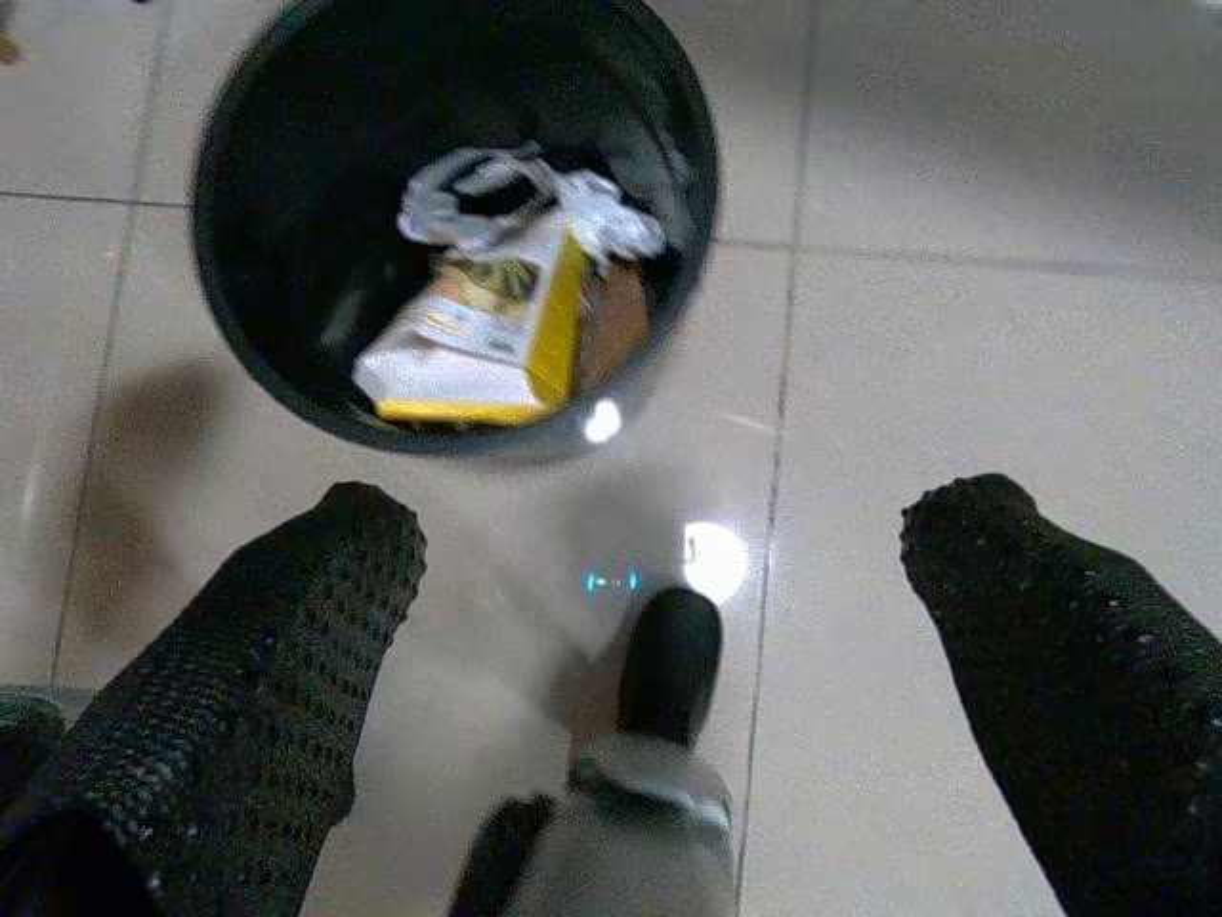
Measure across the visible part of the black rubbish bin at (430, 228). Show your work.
Physical size ≈ 24.8 cm
Edges: (193, 228), (711, 228)
Size in the image = 711 - 193 = 518 px
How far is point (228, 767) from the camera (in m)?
0.060
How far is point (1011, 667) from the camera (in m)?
0.081
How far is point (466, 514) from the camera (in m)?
0.614
